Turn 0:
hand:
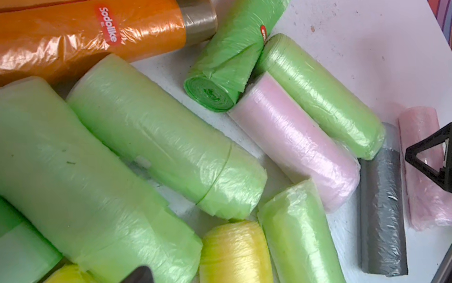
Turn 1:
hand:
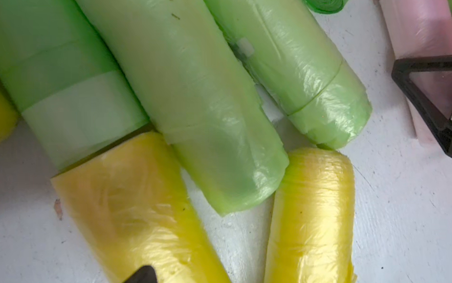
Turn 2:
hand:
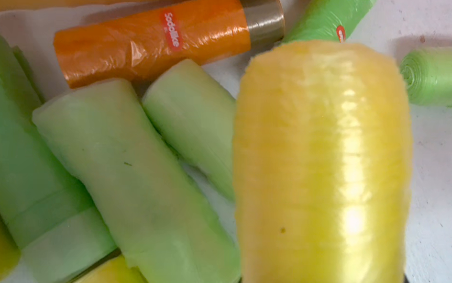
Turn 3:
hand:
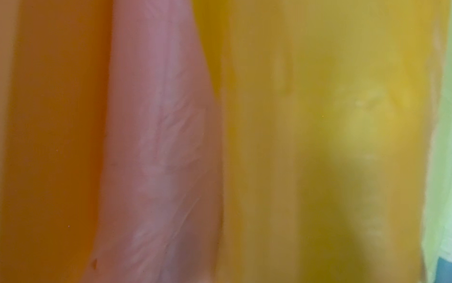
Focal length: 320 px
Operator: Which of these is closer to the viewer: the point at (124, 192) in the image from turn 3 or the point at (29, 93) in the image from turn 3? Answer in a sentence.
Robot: It looks like the point at (29, 93) in the image from turn 3 is nearer.
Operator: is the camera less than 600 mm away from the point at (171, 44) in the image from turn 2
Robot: yes
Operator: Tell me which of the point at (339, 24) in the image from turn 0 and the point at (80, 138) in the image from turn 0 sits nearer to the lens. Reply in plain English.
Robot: The point at (80, 138) in the image from turn 0, I think.
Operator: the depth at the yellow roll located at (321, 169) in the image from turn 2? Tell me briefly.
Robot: 57 mm.
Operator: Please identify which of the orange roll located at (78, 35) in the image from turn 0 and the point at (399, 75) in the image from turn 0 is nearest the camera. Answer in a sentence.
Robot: That would be the orange roll located at (78, 35) in the image from turn 0.
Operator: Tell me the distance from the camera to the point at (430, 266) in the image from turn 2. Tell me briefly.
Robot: About 251 mm from the camera.
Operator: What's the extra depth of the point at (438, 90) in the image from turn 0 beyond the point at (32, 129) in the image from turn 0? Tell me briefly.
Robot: Around 251 mm deeper.
